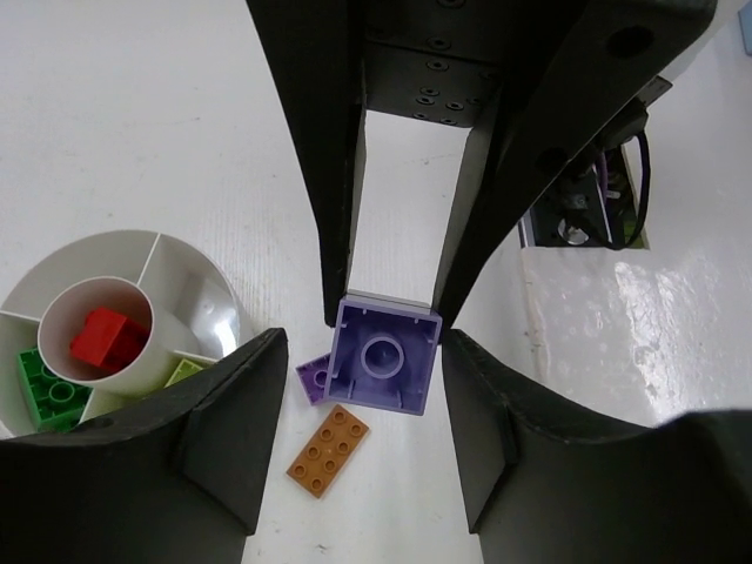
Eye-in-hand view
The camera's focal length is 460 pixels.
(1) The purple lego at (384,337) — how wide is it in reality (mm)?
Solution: 32 mm.
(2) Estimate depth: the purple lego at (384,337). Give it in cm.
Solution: 14.3 cm.
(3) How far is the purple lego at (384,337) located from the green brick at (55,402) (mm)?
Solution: 247 mm.
